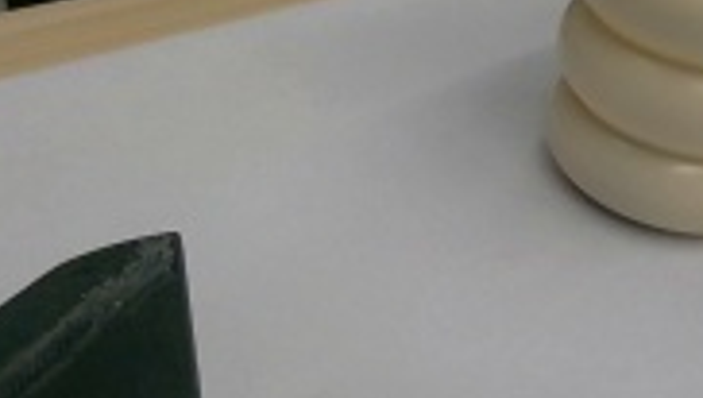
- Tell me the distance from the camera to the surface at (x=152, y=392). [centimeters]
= 8.1
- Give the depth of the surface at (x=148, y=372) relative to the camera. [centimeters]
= 8.0
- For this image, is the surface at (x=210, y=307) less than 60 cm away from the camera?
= Yes.
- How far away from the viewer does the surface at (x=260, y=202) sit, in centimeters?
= 29.9
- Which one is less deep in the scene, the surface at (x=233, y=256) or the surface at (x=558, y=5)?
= surface at (x=233, y=256)
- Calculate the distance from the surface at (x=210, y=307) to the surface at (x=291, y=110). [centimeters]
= 10.8
